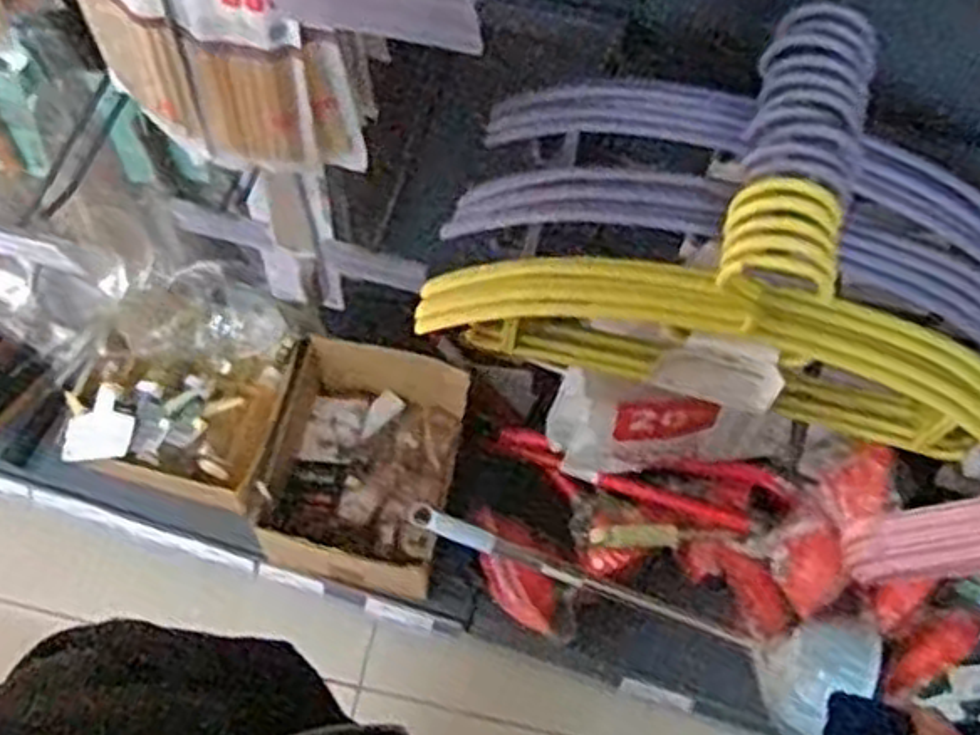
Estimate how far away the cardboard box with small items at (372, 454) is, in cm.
136.6
